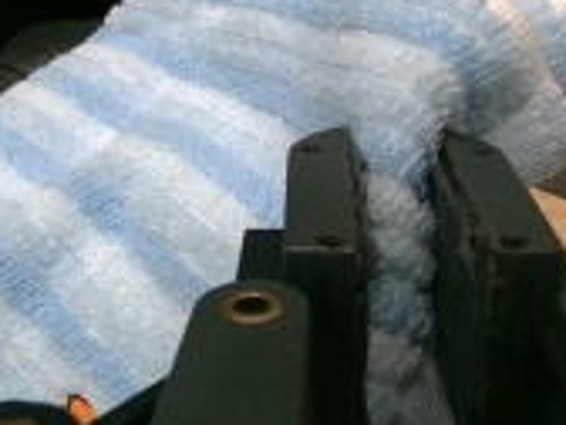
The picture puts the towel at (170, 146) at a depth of 0.13 m.
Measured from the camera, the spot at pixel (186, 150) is 0.13 m away.
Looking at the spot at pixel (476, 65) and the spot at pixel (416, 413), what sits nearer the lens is the spot at pixel (416, 413).
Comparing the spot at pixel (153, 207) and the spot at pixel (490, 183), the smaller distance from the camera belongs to the spot at pixel (490, 183).
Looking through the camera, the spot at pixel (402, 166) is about 0.11 m away.
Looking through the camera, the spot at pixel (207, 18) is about 0.16 m away.
